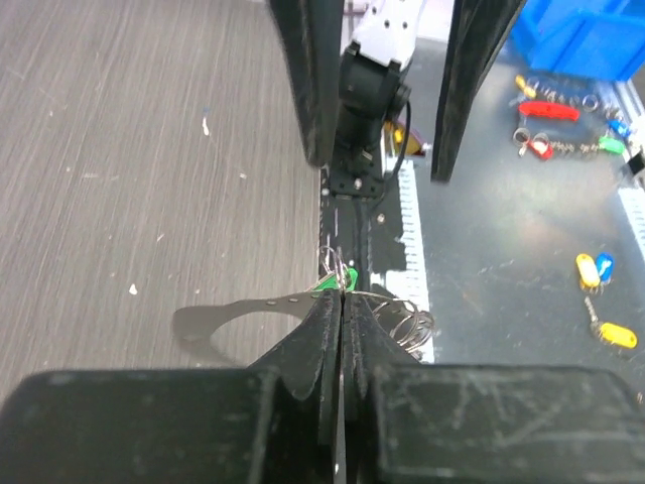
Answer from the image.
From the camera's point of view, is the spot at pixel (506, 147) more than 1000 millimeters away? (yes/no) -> no
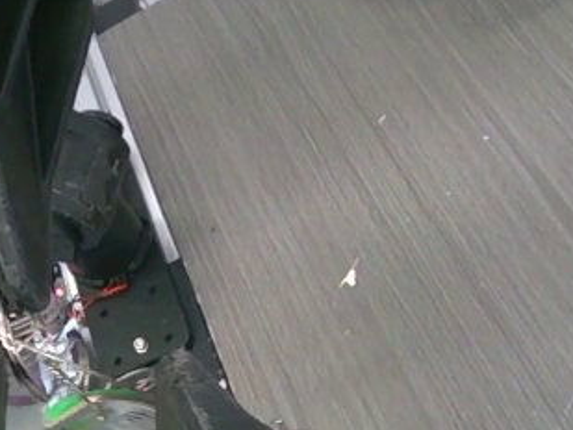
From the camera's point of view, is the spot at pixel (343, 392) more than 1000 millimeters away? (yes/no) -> no
